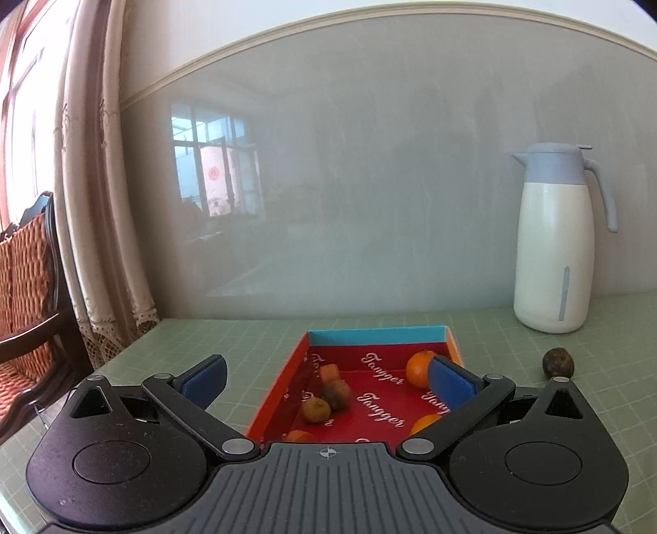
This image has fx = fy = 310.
**Need depth of the point at x=247, y=93 from the camera. Give it in millimetres.**
486 mm

**The point at x=102, y=134 closer than 220 mm to the lens? Yes or no?**
No

**The point at x=364, y=492 is less than 30 mm from camera, true? Yes or no?**
No

**Tell which is farther away: the point at x=272, y=309 or the point at x=527, y=219.**
The point at x=272, y=309

